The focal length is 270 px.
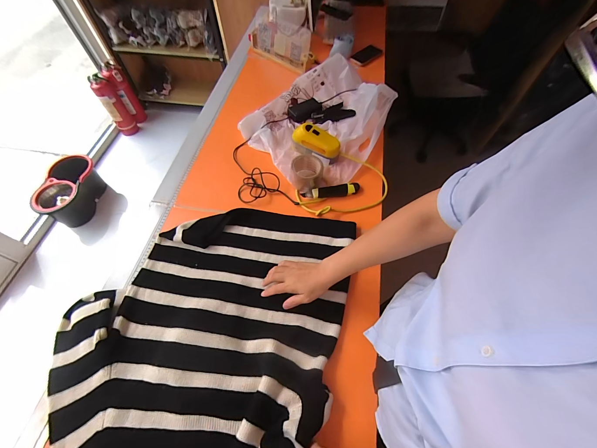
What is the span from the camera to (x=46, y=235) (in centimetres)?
159.6

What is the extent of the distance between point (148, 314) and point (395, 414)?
521 mm

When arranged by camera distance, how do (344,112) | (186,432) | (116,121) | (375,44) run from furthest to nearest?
(116,121), (375,44), (344,112), (186,432)

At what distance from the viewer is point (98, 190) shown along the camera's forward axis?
1.749 meters

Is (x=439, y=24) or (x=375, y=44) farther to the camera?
(x=439, y=24)

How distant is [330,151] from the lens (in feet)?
2.686

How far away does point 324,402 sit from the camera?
0.504 m

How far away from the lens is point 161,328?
22.86 inches

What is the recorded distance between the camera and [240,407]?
503mm

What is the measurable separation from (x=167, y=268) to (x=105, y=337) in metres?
0.180

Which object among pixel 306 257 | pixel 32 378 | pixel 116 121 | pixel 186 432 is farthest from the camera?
pixel 116 121

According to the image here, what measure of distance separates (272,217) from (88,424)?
0.559 meters

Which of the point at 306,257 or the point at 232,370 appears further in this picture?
the point at 306,257

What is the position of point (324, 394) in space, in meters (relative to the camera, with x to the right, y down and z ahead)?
(0.049, 0.322, 0.512)

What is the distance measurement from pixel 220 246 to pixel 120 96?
1862mm

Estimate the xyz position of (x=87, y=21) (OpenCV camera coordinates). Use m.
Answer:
(-1.261, -1.212, 1.619)

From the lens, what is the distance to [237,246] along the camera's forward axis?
0.695 metres

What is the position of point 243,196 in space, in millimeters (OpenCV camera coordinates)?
(-156, -78, 774)

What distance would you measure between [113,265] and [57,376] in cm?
155.7

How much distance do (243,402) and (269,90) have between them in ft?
4.027

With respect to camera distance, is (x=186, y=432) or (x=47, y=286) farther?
(x=47, y=286)

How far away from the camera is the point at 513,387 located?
0.217 meters

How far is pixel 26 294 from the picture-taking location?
1561 millimetres
